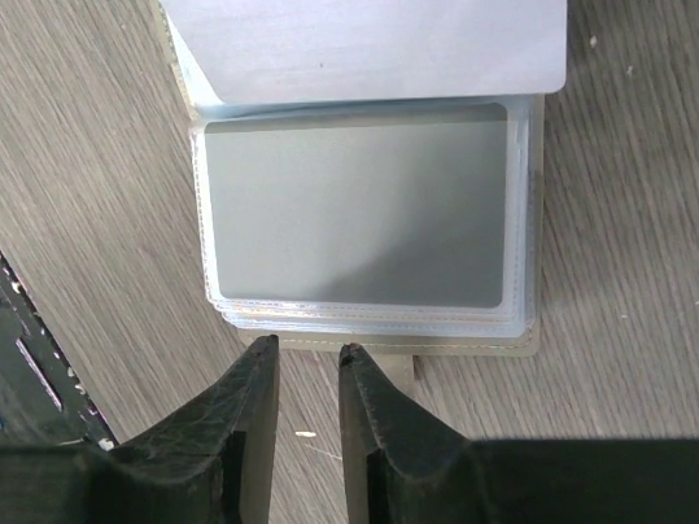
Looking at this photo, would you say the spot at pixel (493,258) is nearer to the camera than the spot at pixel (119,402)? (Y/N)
Y.
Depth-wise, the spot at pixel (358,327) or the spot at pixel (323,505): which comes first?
The spot at pixel (358,327).
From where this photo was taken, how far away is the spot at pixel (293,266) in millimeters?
168 millimeters.
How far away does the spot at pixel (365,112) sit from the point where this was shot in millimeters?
150 millimeters.
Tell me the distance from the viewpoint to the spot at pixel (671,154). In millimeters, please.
152 millimeters.
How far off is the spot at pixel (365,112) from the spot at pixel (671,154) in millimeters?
81 millimeters.
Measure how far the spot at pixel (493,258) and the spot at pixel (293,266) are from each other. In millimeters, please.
57 millimeters.
